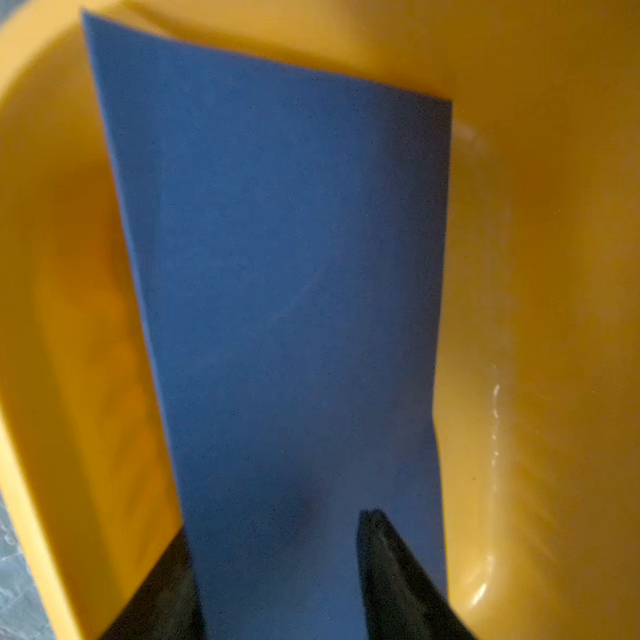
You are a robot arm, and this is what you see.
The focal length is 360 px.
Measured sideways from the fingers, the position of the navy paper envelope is 4 mm left.
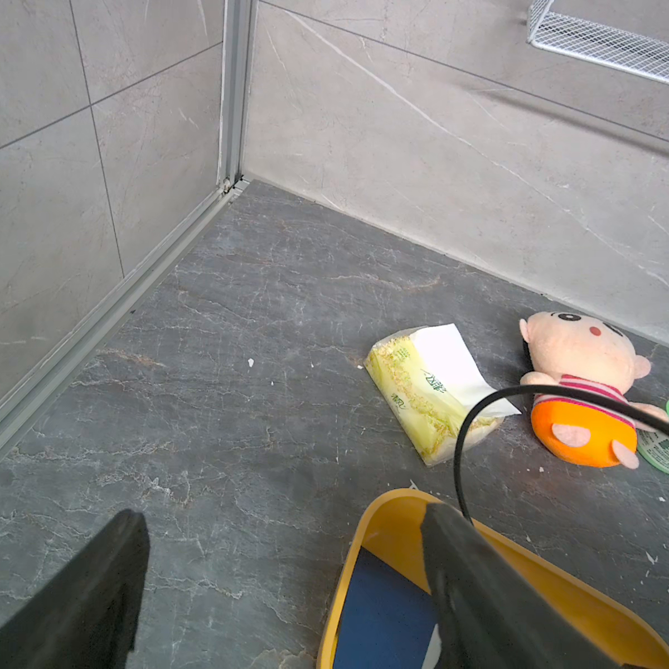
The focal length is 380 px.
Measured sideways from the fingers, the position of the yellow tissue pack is 147 mm right.
